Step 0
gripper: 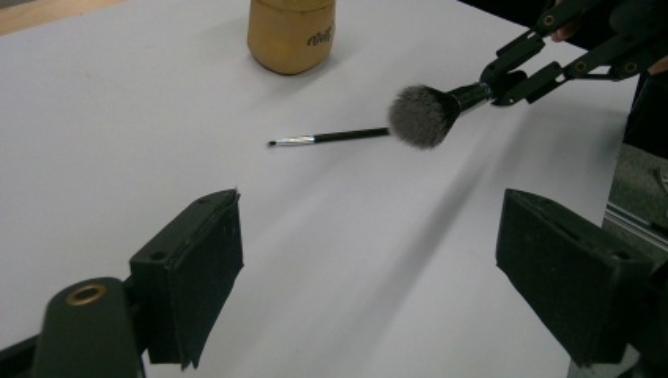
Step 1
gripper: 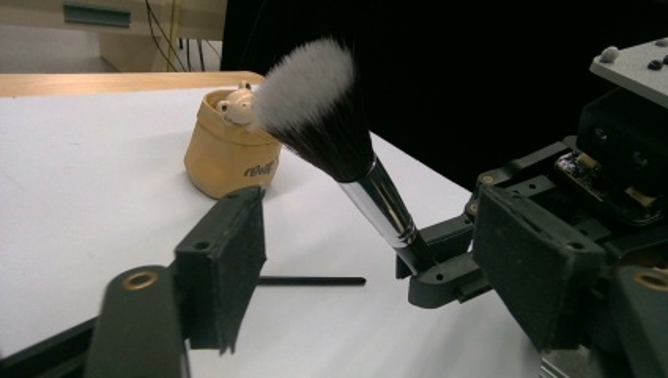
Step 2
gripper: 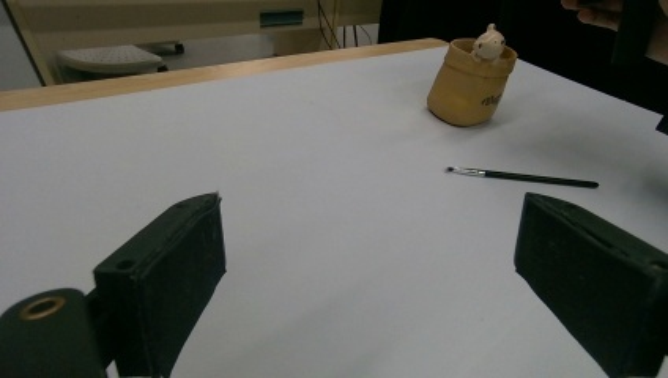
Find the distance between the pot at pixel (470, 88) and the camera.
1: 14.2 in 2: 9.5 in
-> 1
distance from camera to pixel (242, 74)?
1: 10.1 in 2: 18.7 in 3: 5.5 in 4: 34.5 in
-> 2
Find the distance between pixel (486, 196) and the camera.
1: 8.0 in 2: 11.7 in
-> 2
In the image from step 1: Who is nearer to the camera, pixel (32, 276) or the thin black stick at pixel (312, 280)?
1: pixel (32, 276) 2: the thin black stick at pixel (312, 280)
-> 1
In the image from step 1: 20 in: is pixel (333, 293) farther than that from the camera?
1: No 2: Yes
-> 1
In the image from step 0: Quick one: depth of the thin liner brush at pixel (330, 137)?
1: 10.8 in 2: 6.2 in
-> 1
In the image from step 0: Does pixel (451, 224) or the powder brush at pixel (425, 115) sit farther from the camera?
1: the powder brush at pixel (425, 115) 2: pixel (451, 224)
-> 2
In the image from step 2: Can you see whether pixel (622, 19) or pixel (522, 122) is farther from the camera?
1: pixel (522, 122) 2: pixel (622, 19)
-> 1
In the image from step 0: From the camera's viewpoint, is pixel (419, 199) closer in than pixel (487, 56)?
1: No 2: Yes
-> 2
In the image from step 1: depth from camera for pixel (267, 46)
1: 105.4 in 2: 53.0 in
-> 2
